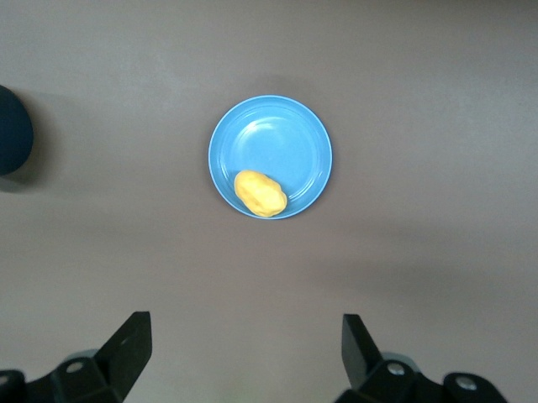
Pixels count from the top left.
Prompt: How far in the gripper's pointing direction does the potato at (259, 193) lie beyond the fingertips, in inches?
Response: The gripper's remaining advance to be level with the potato at (259, 193) is 13.7 in.

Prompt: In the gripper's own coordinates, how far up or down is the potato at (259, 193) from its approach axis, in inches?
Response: The TCP, moving up or down in the gripper's frame to center on the potato at (259, 193), needs to go 1.3 in up.

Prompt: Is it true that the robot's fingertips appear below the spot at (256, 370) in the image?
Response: No.

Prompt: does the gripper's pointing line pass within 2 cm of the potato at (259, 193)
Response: No

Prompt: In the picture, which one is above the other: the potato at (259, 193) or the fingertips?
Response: The potato at (259, 193) appears above the fingertips in the picture.

